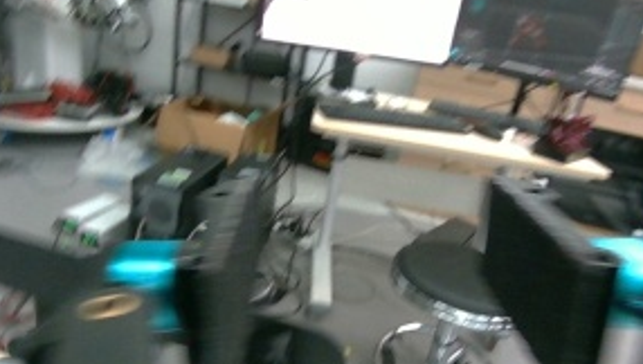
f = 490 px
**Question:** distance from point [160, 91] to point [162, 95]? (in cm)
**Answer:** Going straight from point [160, 91] to point [162, 95] covers 7 centimetres.

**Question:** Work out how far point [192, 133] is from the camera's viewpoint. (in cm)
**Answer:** Seen from the camera, point [192, 133] lies at a depth of 251 centimetres.

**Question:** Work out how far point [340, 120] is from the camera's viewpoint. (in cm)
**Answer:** The range from the camera to point [340, 120] is 132 centimetres.

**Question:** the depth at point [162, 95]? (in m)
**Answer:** Point [162, 95] is at a depth of 3.17 metres.

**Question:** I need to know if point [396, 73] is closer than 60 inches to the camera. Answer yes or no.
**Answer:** No

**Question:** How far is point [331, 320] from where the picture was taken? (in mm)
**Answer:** Point [331, 320] is at a depth of 1554 millimetres.

